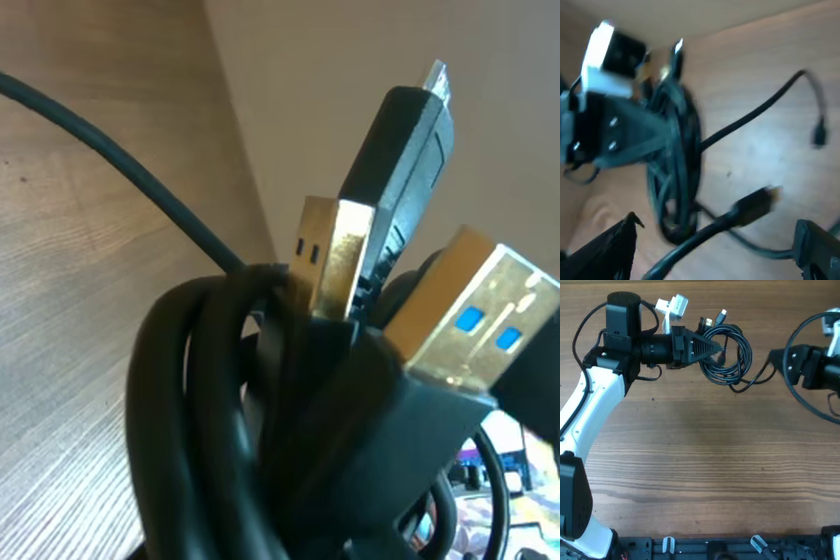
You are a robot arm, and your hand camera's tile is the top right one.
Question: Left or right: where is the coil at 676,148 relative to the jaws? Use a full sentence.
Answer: To reach the coil at 676,148, the hand has to go left.

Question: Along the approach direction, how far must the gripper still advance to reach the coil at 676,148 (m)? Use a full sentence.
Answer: The approach-axis offset between the TCP and the coil at 676,148 is 0.063 meters.

